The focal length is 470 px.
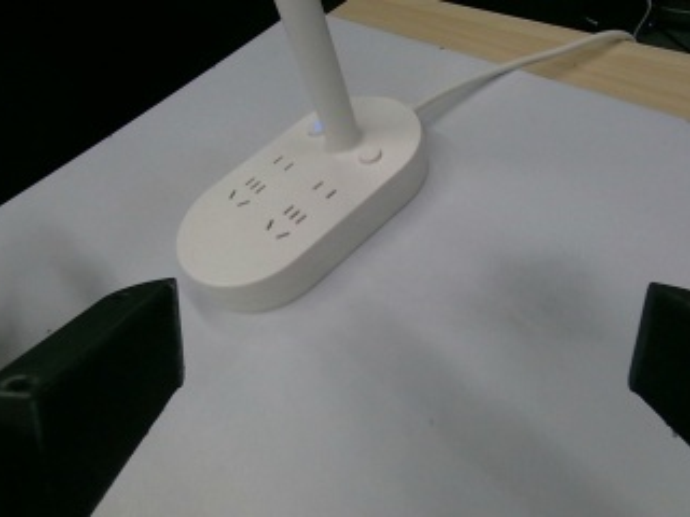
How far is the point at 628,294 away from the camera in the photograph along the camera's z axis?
8.84 inches

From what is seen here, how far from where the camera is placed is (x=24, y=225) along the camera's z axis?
15.88 inches

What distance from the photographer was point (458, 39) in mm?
441

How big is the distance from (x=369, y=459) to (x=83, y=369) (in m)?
0.172

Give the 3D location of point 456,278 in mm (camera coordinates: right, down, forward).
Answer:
(61, 11, 257)

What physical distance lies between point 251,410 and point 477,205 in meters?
0.176

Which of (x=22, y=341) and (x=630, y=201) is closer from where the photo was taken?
(x=630, y=201)

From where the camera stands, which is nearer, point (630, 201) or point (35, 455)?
point (35, 455)

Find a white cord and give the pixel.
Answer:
(550, 54)

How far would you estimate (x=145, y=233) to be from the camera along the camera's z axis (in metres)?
0.354

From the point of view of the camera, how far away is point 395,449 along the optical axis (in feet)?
0.695

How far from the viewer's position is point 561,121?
30.7 cm

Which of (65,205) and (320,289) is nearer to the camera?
(320,289)

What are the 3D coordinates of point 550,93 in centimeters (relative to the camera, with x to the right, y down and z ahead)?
(14.7, -11.7, 32.8)

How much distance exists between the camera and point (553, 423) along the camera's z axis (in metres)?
0.200

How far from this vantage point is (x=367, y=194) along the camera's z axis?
27.2 cm

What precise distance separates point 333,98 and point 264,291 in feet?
0.390

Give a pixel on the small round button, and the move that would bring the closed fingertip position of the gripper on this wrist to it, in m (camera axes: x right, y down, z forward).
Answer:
(367, 156), offset (0.002, -0.072, 0.177)
